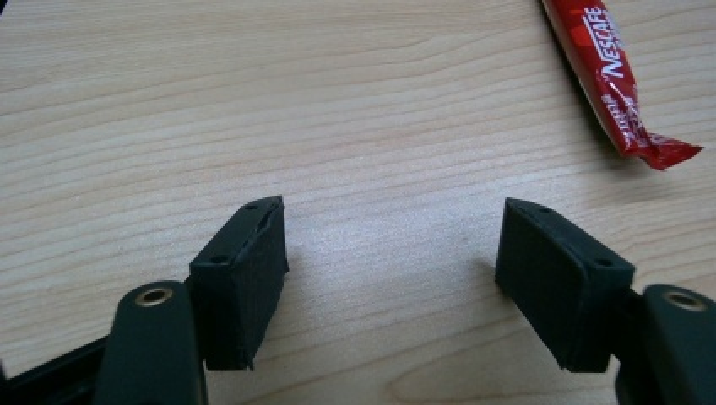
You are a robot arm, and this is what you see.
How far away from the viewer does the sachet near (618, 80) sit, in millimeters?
About 126 mm.
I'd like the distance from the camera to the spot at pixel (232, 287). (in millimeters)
About 64 mm.
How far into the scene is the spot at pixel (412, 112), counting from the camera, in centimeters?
About 13.9 cm.
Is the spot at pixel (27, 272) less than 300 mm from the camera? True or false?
True.
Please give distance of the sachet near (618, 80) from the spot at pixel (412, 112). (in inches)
About 2.8 in.
